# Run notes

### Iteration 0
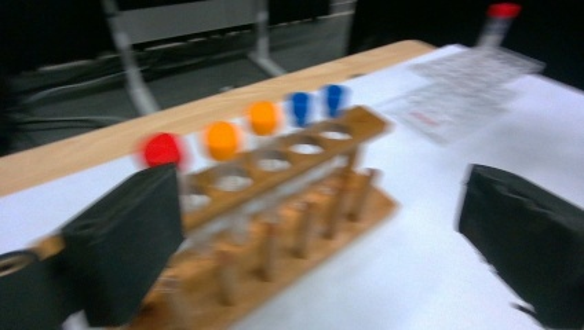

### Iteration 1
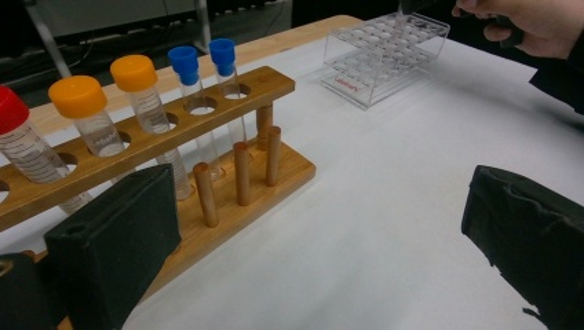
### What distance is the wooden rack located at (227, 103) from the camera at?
about 20.8 centimetres

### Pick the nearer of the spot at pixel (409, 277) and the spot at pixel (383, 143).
the spot at pixel (409, 277)

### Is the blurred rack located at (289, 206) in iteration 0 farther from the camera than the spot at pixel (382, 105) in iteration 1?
no

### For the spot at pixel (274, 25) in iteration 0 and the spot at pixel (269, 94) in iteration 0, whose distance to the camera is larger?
the spot at pixel (274, 25) in iteration 0

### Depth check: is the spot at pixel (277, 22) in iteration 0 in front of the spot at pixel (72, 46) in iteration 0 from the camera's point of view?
no

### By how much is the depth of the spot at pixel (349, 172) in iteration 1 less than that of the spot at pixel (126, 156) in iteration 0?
6.2 centimetres

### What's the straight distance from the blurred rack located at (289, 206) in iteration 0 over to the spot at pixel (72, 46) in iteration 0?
about 203.5 centimetres

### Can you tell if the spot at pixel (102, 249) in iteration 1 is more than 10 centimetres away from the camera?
no

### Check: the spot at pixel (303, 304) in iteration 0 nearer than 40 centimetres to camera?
yes

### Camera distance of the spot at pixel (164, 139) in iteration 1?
about 17.8 centimetres

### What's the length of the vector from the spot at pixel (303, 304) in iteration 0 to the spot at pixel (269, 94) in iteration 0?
about 33.6 centimetres

